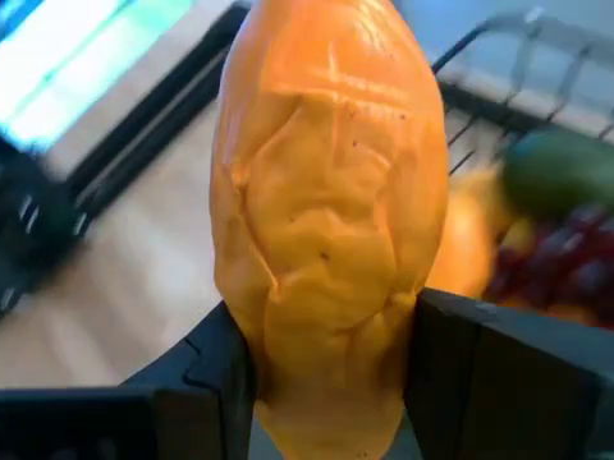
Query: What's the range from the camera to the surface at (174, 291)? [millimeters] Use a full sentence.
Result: The range from the camera to the surface at (174, 291) is 387 mm.
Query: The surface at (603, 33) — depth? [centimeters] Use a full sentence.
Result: The surface at (603, 33) appears at a camera distance of 36.3 cm.
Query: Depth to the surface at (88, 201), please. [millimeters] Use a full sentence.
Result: Looking through the camera, the surface at (88, 201) is about 457 mm away.
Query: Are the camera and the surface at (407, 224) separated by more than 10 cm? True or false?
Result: false
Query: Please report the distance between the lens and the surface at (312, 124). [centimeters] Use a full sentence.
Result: Measured from the camera, the surface at (312, 124) is 7.0 cm away.
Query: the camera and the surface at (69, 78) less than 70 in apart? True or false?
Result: false
